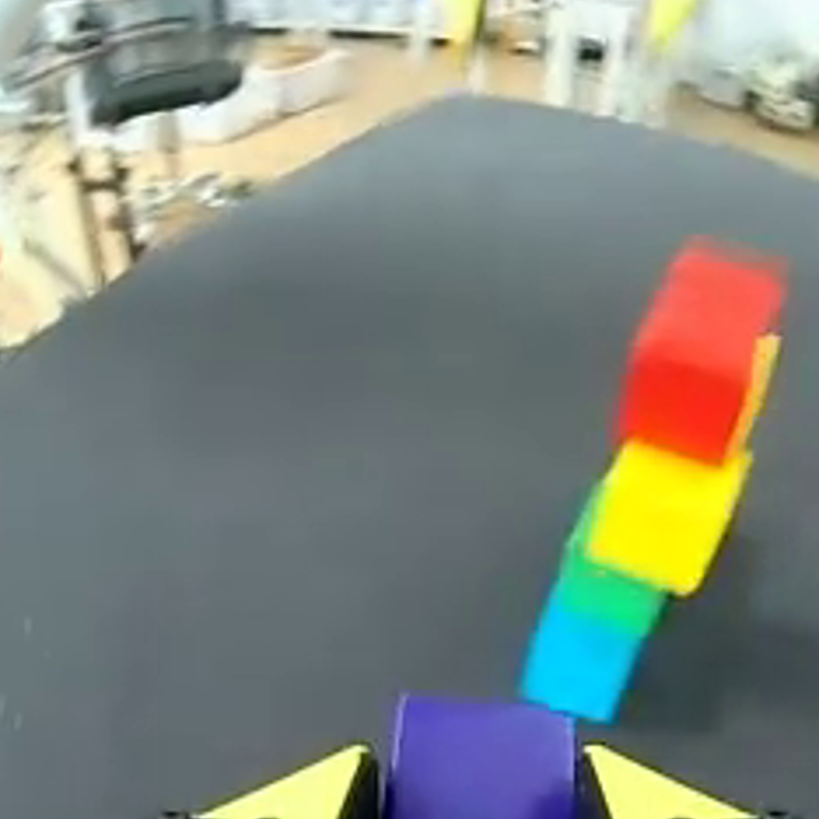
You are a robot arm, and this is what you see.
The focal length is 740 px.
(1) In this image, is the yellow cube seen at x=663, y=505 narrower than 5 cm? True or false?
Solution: True
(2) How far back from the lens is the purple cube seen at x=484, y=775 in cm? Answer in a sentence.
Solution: The purple cube seen at x=484, y=775 has a depth from the camera of 10.5 cm.
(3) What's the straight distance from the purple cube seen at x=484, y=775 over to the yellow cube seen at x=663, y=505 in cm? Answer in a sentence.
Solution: The vector from the purple cube seen at x=484, y=775 to the yellow cube seen at x=663, y=505 has a length of 9.6 cm.
